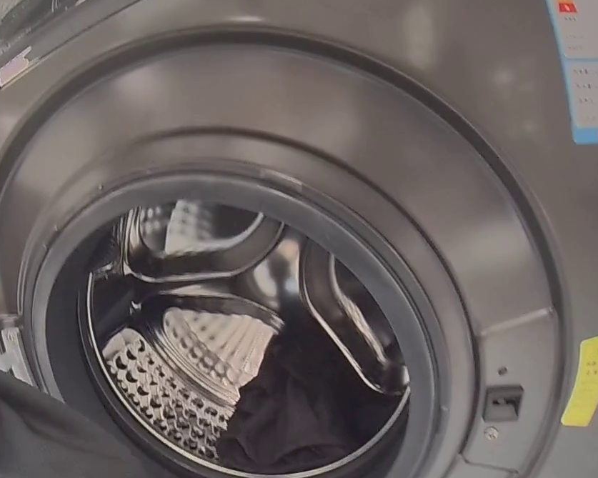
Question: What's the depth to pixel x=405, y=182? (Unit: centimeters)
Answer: About 18.6 cm

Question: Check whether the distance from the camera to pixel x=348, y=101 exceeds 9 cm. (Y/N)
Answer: Y

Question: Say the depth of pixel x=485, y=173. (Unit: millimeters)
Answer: About 177 mm

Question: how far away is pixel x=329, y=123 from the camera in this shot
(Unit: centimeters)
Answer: About 18.4 cm

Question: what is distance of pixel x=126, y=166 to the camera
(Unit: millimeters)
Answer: About 205 mm

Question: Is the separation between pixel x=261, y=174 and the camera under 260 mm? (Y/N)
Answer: Y

